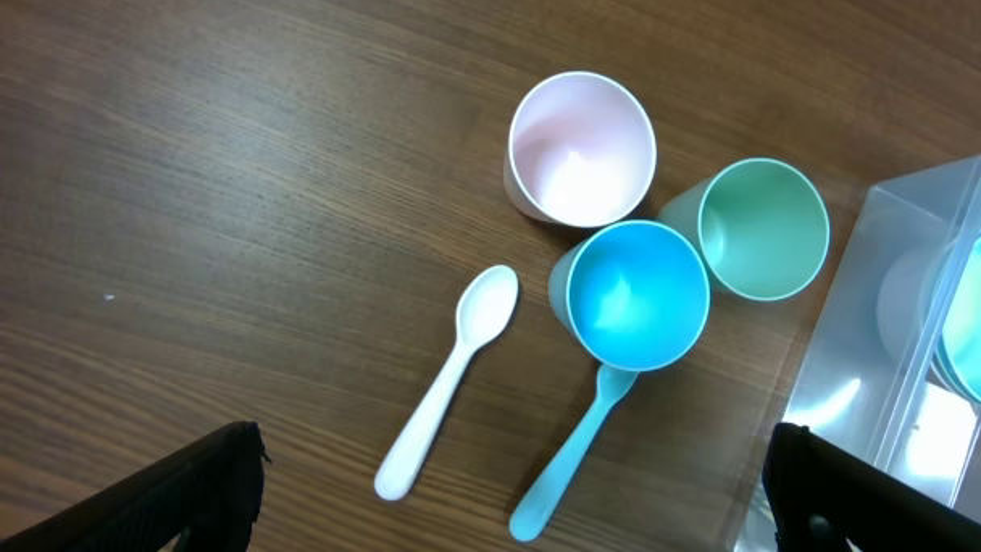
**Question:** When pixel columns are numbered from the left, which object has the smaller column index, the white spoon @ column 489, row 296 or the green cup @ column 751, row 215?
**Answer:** the white spoon

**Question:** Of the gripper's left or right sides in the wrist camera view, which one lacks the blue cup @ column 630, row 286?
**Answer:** left

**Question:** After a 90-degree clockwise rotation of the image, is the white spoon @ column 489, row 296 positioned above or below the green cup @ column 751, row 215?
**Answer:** above

